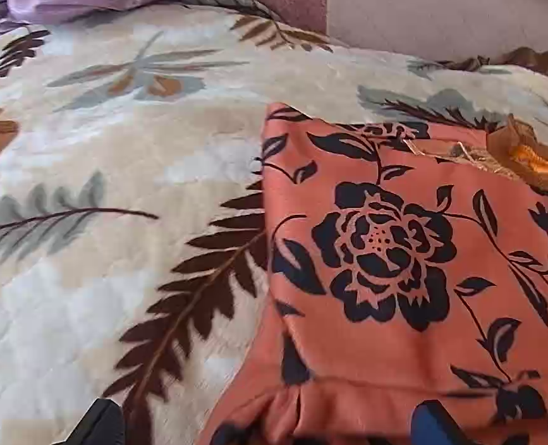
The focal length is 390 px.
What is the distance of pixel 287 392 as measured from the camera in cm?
11.8

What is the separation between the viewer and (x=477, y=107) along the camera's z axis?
319mm

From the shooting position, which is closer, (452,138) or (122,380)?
(122,380)

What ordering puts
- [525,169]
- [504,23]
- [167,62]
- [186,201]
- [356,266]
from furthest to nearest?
[504,23], [167,62], [525,169], [186,201], [356,266]

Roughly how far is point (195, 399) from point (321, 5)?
1.414 feet

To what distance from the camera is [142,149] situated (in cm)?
23.0

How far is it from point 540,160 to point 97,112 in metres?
0.338

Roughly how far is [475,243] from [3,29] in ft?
1.838

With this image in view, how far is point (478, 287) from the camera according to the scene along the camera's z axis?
15.7 centimetres

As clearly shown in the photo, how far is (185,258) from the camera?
17.9 cm

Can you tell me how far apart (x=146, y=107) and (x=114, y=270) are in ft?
0.464

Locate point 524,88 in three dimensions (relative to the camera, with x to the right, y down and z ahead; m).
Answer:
(0.292, -0.174, 0.373)

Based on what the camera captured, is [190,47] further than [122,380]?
Yes

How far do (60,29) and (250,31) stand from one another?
21.8 centimetres

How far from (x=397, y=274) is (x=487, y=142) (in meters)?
0.168

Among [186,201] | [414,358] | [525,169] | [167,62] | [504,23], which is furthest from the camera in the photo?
[504,23]

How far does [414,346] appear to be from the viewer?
13.3 cm

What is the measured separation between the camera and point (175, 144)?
23.4 centimetres

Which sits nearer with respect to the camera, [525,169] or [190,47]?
[525,169]

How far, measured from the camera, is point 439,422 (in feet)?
0.280

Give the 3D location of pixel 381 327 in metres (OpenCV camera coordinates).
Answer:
(0.040, 0.038, 0.137)

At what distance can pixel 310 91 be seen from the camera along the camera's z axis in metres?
0.299

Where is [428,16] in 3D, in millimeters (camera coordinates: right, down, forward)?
(180, -253, 389)
